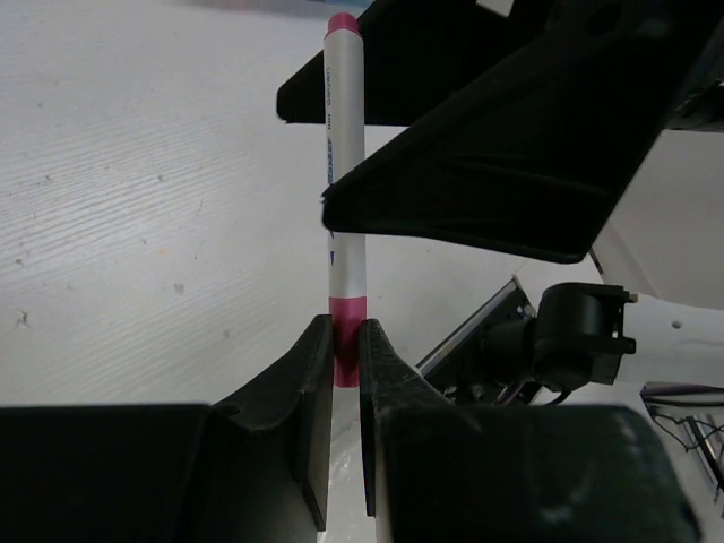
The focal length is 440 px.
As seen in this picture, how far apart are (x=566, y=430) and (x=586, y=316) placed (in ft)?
1.23

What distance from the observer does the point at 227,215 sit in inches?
13.57

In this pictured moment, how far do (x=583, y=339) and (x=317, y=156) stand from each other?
0.28 metres

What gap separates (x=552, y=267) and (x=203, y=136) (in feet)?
1.51

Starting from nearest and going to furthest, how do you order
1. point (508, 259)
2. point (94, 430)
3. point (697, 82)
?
point (94, 430) → point (697, 82) → point (508, 259)

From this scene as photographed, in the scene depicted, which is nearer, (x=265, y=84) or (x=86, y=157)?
(x=86, y=157)

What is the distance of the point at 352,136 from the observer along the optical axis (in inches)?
5.50

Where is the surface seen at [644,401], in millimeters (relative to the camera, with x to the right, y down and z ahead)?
(418, 184, 656)

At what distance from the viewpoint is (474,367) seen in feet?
1.49

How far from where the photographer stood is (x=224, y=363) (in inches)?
12.48

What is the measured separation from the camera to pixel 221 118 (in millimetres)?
361

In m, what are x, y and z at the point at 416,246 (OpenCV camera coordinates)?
(0.054, -0.033, 0.459)

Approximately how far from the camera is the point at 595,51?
0.10 metres

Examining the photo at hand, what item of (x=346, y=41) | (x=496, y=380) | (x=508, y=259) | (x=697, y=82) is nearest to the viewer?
(x=697, y=82)

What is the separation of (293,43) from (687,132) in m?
0.47

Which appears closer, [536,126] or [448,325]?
[536,126]

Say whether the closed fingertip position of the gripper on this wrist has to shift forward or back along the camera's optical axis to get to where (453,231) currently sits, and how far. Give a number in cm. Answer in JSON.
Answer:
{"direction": "back", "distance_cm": 2.2}

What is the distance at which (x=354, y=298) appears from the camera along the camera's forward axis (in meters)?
0.14

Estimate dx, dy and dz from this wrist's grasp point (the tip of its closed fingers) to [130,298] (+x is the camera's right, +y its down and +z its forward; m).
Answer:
(-0.149, -0.003, 0.141)

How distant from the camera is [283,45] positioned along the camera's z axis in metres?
0.42

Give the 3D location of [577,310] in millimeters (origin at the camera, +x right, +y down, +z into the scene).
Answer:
(179, 28, 372)

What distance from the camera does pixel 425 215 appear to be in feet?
0.41

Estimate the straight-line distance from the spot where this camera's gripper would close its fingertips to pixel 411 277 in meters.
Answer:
0.30

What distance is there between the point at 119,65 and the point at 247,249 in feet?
0.53

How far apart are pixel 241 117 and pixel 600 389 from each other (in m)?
0.55

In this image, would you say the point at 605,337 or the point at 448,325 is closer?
the point at 605,337

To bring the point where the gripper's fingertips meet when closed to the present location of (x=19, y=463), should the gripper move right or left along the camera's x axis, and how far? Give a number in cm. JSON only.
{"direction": "left", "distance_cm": 1.9}
